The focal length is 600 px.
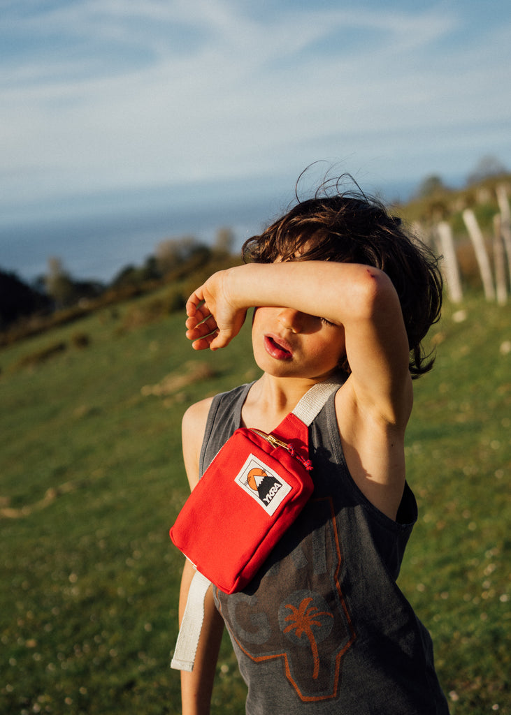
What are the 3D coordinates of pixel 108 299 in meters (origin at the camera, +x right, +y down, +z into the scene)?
(-11.15, -4.43, 45.78)

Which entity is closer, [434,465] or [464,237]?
[434,465]

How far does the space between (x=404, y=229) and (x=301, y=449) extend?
2.55 feet

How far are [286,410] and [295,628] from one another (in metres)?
0.64

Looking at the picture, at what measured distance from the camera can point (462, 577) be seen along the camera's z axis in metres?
5.86

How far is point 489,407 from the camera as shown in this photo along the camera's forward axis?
35.5 ft

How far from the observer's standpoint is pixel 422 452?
945 centimetres

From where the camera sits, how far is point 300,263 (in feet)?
5.08

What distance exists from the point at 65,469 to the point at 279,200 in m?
15.5

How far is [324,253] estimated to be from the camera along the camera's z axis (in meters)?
1.74

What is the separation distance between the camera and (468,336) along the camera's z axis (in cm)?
1519

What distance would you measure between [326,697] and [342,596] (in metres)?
0.31

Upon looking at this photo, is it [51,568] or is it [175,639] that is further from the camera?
[51,568]

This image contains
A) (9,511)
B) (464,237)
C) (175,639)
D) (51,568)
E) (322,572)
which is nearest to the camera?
(322,572)

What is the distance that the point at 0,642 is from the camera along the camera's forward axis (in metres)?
7.44

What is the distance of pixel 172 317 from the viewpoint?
32.5 metres

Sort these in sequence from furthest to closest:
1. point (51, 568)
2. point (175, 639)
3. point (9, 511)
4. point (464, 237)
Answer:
point (464, 237)
point (9, 511)
point (51, 568)
point (175, 639)

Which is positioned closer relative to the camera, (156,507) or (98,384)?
(156,507)

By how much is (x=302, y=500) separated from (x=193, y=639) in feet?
2.35

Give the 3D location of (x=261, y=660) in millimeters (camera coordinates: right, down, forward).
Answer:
(16, 874, 1738)

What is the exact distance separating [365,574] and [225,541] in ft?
1.31

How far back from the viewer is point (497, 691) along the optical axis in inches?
164

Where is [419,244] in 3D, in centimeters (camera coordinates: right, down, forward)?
(54, -37, 198)
